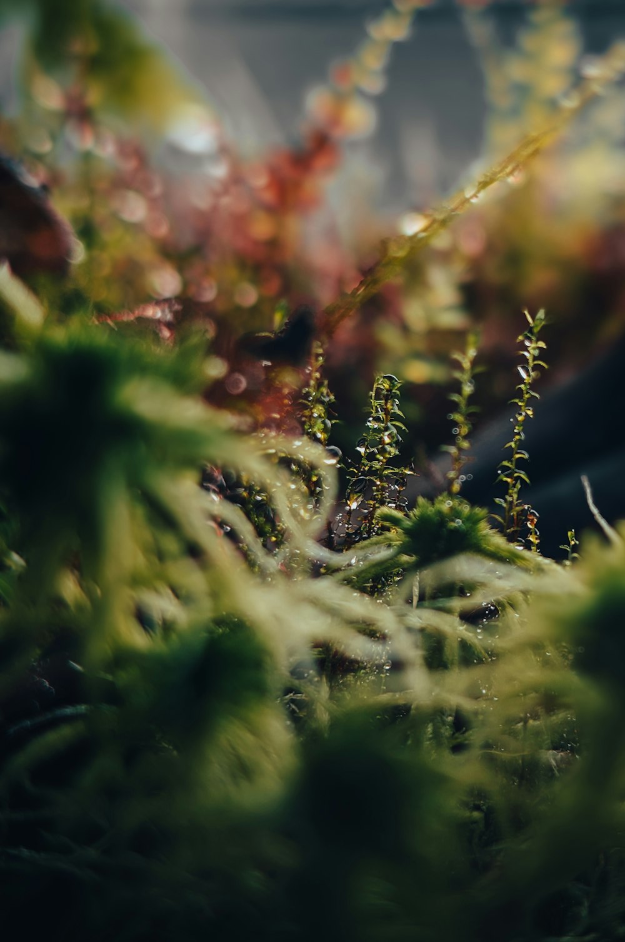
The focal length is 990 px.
> Find the distance between the leafy sprig at column 377, row 460 and the camera. [inches] Just the number.
5.0
> Find the distance between the spot at pixel column 332, row 801 and the camera. [inches] Just the number.
3.1
> Find the distance between the green sprout at column 519, row 420 and the camera. [inches] Just the number.
4.8
> Find the distance between the spot at pixel column 4, row 461 and the camera. [inches] Just the number.
3.1
> Find the distance between the spot at pixel column 163, row 480 and the camera. [inches] Just the number.
3.1
> Find the distance between the spot at pixel column 331, row 781 and the camera. [inches] Just the number.
3.1
> how far is it the leafy sprig at column 377, row 460 to the green sprout at column 519, row 420
[inches] Just the number.
0.7
